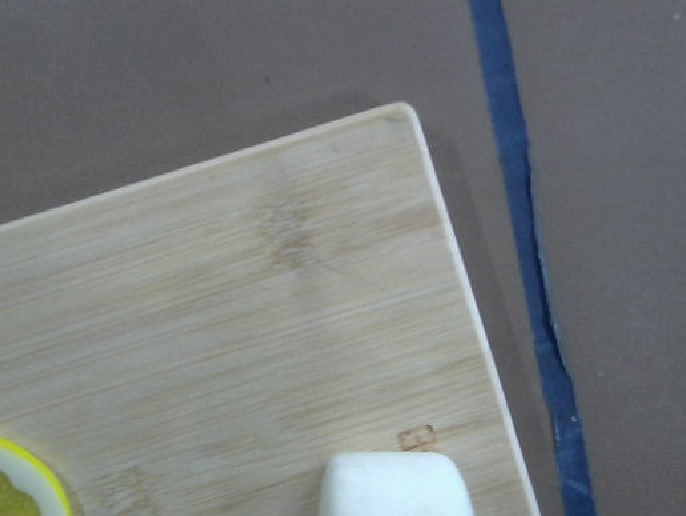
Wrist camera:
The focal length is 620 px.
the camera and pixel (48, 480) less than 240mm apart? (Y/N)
Y
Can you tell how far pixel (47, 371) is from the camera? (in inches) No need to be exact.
about 7in
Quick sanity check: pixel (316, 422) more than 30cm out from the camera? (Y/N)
N
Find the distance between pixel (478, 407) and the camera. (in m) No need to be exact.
about 0.18m
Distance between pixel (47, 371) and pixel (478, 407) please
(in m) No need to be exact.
about 0.12m
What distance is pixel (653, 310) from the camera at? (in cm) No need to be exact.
about 20cm
